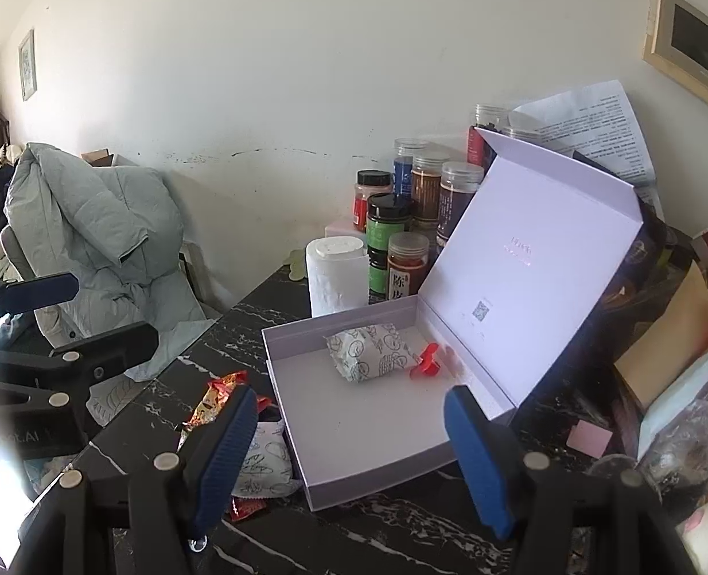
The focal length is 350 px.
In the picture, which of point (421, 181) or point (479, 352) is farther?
point (421, 181)

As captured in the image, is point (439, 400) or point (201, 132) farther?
point (201, 132)

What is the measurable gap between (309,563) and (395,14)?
75.9 cm

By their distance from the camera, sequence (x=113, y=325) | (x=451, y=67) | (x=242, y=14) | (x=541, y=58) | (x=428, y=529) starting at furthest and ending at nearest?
(x=113, y=325), (x=242, y=14), (x=451, y=67), (x=541, y=58), (x=428, y=529)

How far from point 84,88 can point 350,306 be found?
134.4 cm

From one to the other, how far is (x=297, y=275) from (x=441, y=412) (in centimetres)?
37.6

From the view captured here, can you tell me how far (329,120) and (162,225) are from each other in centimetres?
53.9

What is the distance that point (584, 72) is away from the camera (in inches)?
15.11

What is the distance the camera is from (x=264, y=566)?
0.239 meters

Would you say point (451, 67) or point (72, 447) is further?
point (451, 67)

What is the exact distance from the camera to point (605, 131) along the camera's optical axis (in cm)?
39.1

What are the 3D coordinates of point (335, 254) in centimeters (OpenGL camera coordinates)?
(-2.4, 4.2, -45.0)

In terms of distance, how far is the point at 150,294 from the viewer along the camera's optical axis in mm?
889

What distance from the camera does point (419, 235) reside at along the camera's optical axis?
1.705ft

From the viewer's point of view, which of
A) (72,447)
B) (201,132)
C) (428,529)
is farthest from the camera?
(201,132)

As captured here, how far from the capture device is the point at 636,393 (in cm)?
31.7

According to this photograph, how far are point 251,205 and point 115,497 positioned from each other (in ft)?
2.681

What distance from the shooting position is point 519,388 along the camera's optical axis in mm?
327

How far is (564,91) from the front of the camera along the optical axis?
416mm

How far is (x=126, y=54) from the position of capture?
0.731m

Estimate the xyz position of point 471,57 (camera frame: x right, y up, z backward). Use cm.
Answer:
(19.0, 37.3, -46.1)

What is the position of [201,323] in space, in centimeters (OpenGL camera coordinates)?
(-39.8, -9.2, -85.9)

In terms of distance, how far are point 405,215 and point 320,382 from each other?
10.83 inches
